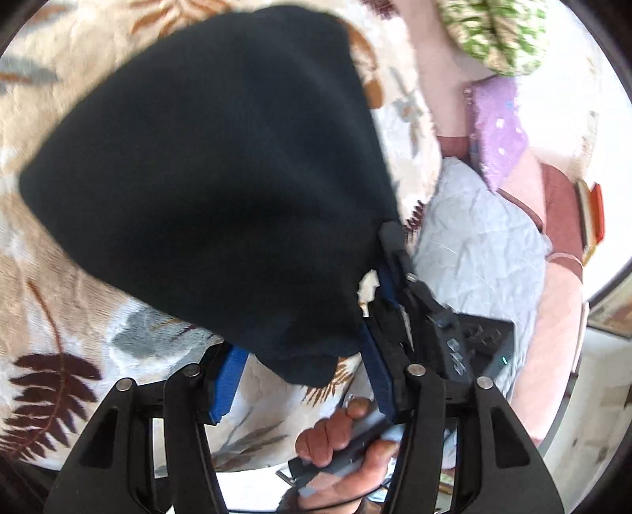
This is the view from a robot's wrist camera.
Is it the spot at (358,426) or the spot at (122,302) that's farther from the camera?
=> spot at (358,426)
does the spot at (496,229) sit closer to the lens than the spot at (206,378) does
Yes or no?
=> No
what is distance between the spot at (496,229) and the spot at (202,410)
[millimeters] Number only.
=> 561
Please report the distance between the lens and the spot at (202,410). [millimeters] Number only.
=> 61
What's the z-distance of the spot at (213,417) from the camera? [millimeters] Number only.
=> 62
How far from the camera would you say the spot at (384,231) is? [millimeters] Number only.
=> 150
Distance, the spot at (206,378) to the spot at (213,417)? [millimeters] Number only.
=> 16
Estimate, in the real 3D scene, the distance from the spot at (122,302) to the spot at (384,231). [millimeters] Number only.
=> 159
